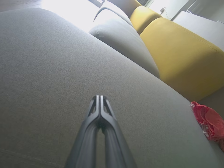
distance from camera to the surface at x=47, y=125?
About 156 mm
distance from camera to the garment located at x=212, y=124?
About 460 mm
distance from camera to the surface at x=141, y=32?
About 1677 mm
